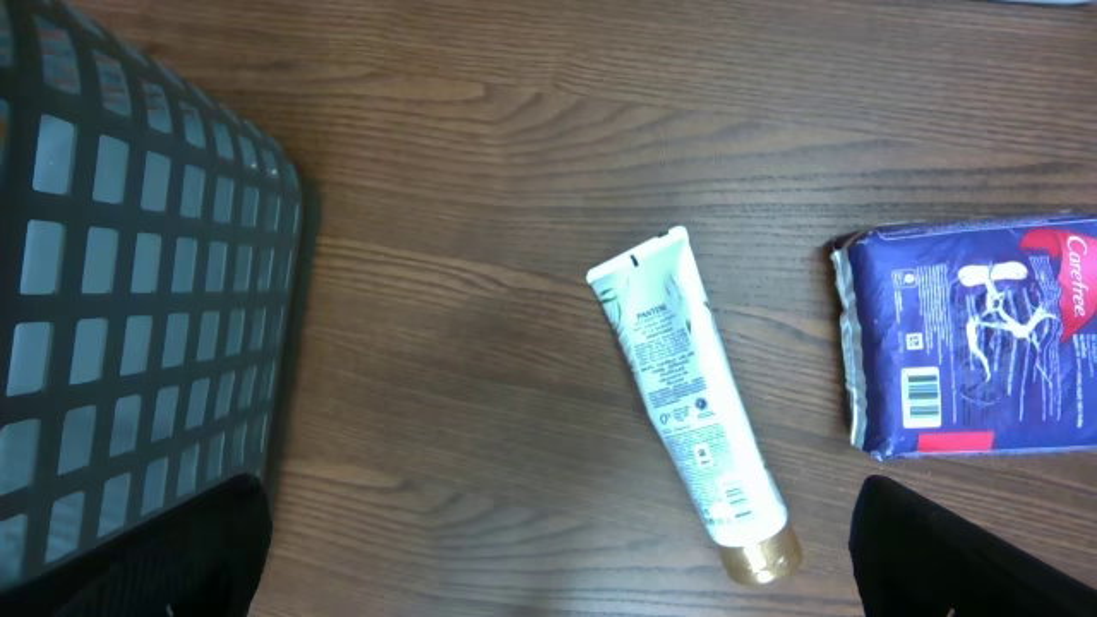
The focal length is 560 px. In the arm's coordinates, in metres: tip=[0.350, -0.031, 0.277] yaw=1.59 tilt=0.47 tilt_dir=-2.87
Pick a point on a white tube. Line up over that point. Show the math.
White tube: pixel (645, 283)
Where the gripper would land: (601, 359)
Offset right in the image ≈ 0.028 m
Offset up in the image ≈ 0.050 m
Image right, in the arm's axes = (cos(yaw), sin(yaw)) = (cos(1.59), sin(1.59)) = (-0.019, 1.000)
Image up, in the arm's axes = (-sin(yaw), cos(yaw)) = (-1.000, -0.019)
Move = offset right × image right + offset up × image up = 0.028 × (-0.019, 1.000) + 0.050 × (-1.000, -0.019) = (-0.051, 0.027) m
New position = tip + move = (0.350, -0.031) + (-0.051, 0.027) = (0.299, -0.004) m
Distance to move = √((-0.051)² + 0.027²) = 0.058 m
Already lined up (within 0.02 m)? 0.058 ≥ 0.02, so no
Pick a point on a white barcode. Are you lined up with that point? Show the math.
White barcode: pixel (923, 376)
Where the gripper would land: (601, 359)
Offset right in the image ≈ 0.175 m
Offset up in the image ≈ 0.000 m
Image right, in the arm's axes = (cos(yaw), sin(yaw)) = (cos(1.59), sin(1.59)) = (-0.019, 1.000)
Image up, in the arm's axes = (-sin(yaw), cos(yaw)) = (-1.000, -0.019)
Move = offset right × image right + offset up × image up = 0.175 × (-0.019, 1.000) + 0.000 × (-1.000, -0.019) = (-0.003, 0.175) m
New position = tip + move = (0.350, -0.031) + (-0.003, 0.175) = (0.347, 0.144) m
Distance to move = √((-0.003)² + 0.175²) = 0.175 m
Lined up (within 0.02 m)? 0.175 ≥ 0.02, so no
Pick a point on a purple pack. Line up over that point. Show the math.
Purple pack: pixel (969, 293)
Where the gripper would land: (601, 359)
Offset right in the image ≈ 0.195 m
Offset up in the image ≈ 0.044 m
Image right, in the arm's axes = (cos(yaw), sin(yaw)) = (cos(1.59), sin(1.59)) = (-0.019, 1.000)
Image up, in the arm's axes = (-sin(yaw), cos(yaw)) = (-1.000, -0.019)
Move = offset right × image right + offset up × image up = 0.195 × (-0.019, 1.000) + 0.044 × (-1.000, -0.019) = (-0.048, 0.194) m
New position = tip + move = (0.350, -0.031) + (-0.048, 0.194) = (0.302, 0.163) m
Distance to move = √((-0.048)² + 0.194²) = 0.200 m
Already lined up (within 0.02 m)? 0.200 ≥ 0.02, so no
